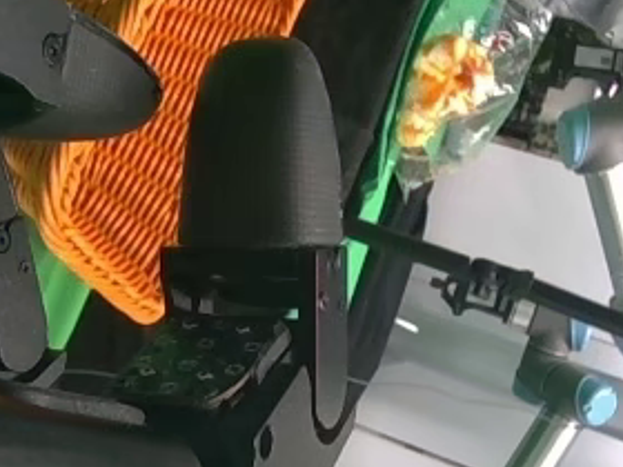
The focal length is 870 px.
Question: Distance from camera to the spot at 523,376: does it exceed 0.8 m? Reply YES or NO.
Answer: YES

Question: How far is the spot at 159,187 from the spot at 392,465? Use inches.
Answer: 56.2 in

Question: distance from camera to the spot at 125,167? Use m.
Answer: 0.491 m

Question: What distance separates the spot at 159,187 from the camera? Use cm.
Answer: 49.7 cm

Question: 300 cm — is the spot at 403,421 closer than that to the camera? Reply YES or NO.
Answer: YES

